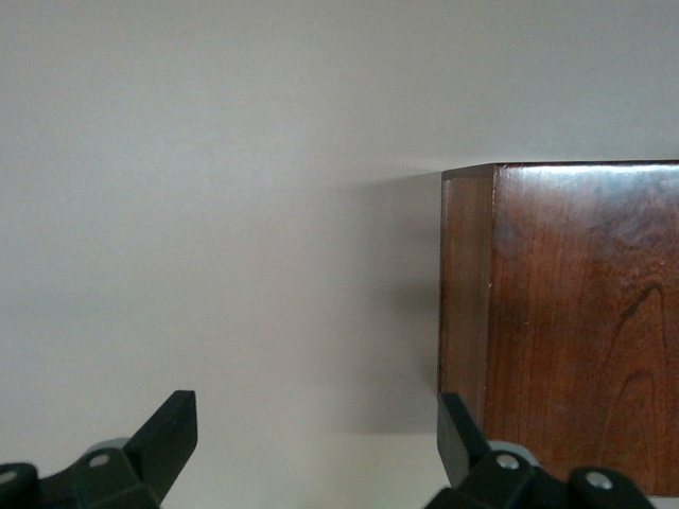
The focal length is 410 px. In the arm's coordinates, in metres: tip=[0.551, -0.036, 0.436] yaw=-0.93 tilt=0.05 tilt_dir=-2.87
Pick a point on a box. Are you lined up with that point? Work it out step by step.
Box: pixel (573, 318)
Going straight down, the gripper lands at: (341, 261)
Error right in the image ≈ 0.229 m
Error up in the image ≈ -0.030 m
Image right, in the arm's axes = (cos(yaw), sin(yaw)) = (cos(-0.93), sin(-0.93)) = (0.598, -0.802)
Image up, in the arm's axes = (-sin(yaw), cos(yaw)) = (0.802, 0.598)
Move = error right × image right + error up × image up = 0.229 × (0.598, -0.802) + (-0.030) × (0.802, 0.598) = (0.113, -0.202) m
New position = tip + move = (0.551, -0.036) + (0.113, -0.202) = (0.664, -0.238) m
Distance to move = √(0.113² + (-0.202)²) = 0.231 m
Lined up (within 0.02 m)? 0.231 ≥ 0.02, so no
